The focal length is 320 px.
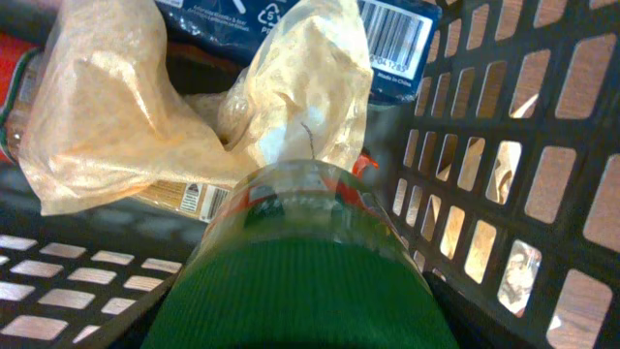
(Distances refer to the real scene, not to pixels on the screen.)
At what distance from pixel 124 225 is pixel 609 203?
0.421 metres

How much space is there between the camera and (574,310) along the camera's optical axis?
0.967ft

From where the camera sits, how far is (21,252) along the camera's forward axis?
0.725 ft

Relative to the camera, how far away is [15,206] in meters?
0.248

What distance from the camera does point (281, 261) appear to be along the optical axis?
6.7cm

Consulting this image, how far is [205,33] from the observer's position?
0.165 m

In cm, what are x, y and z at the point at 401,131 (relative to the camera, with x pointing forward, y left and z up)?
(23.6, -7.1, 3.2)

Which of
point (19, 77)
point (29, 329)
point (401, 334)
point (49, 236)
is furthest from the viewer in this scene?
point (49, 236)

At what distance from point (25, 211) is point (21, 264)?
0.199ft

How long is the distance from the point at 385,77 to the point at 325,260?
12.5 cm

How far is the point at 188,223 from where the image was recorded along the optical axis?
25.6 cm

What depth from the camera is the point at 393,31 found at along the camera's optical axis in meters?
0.160

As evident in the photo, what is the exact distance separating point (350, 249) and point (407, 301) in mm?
16

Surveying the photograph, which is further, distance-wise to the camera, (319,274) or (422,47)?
(422,47)

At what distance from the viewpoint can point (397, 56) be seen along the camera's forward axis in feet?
0.532

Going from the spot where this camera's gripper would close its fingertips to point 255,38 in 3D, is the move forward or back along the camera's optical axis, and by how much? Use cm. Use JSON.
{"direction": "forward", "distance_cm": 7.0}

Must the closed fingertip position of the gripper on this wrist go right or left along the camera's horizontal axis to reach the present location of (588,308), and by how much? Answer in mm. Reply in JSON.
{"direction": "right", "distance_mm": 264}

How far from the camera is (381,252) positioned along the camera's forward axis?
0.240 ft

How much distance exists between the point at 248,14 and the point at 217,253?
136 mm

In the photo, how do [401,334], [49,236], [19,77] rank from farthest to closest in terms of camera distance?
[49,236] > [19,77] > [401,334]

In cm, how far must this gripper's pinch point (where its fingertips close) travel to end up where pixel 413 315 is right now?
4.0

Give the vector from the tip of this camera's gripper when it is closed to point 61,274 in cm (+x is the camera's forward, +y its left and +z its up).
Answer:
(11.2, 16.3, -3.2)

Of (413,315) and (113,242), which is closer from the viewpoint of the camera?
(413,315)

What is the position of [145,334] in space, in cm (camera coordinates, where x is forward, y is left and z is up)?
(6.1, 3.2, -3.2)

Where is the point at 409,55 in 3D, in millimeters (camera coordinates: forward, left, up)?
(162, -53, 61)

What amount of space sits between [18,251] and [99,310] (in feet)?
0.308

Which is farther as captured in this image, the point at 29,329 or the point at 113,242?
the point at 113,242
